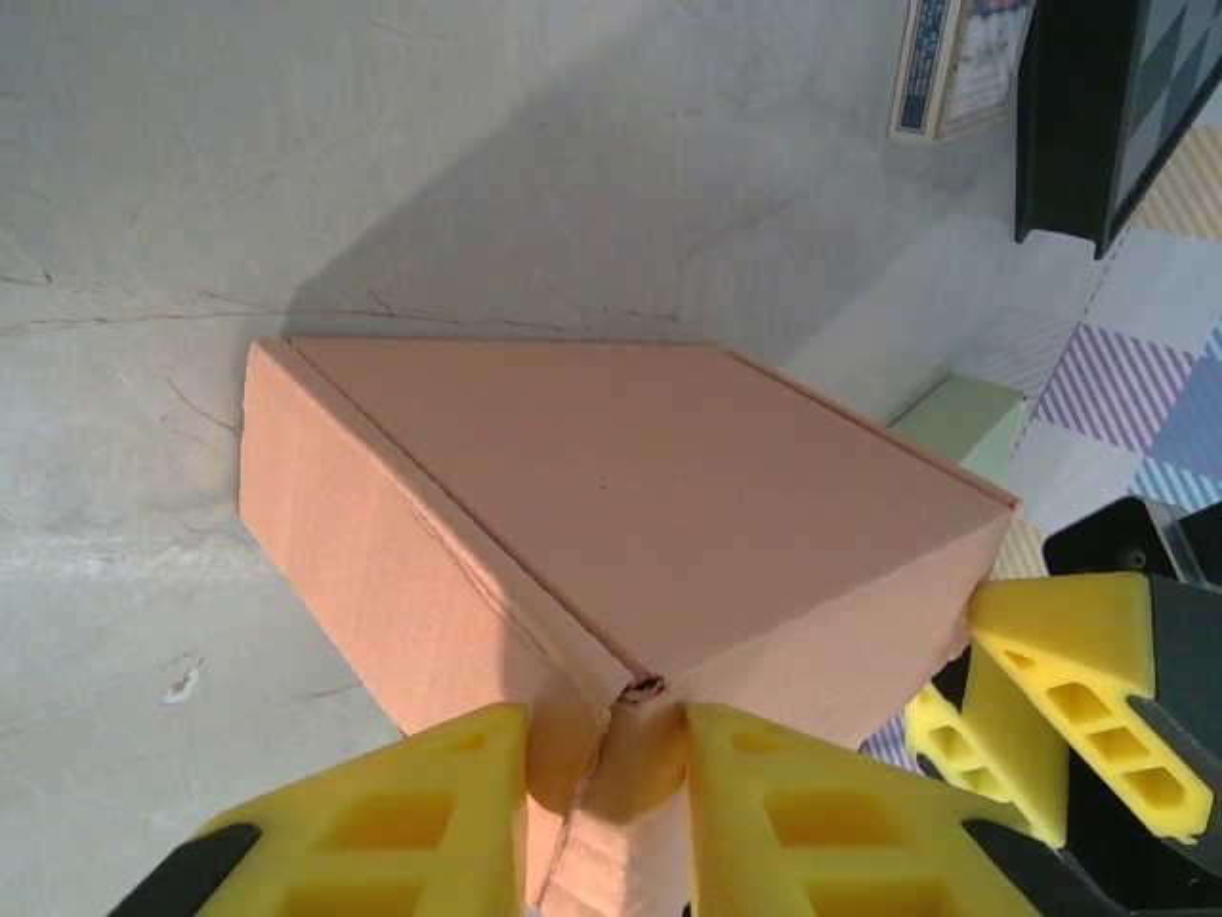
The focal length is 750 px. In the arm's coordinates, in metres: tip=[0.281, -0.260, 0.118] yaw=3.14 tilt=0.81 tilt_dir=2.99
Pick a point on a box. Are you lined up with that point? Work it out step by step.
Box: pixel (631, 518)
Spot straight below the gripper: (442, 613)
Offset right in the picture: about 0.027 m
Offset up in the picture: about 0.010 m
Picture right, in the arm's axes = (cos(yaw), sin(yaw)) = (cos(3.14), sin(3.14)) = (-1.000, 0.002)
Picture up, in the arm's axes = (-sin(yaw), cos(yaw)) = (-0.002, -1.000)
Move = offset right * picture right + offset up * picture up = 0.027 * (-1.000, 0.002) + 0.010 * (-0.002, -1.000) = (-0.027, -0.010) m
Target = tip + move = (0.281, -0.260) + (-0.027, -0.010) = (0.254, -0.270) m
Distance to move = sqrt((-0.027)^2 + (-0.010)^2) = 0.029 m
Lined up (within 0.02 m)? 0.029 >= 0.02, so no
